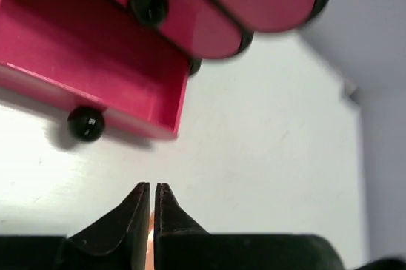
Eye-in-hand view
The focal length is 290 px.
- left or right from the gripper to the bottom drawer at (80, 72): left
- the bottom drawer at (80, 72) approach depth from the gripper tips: 14 centimeters
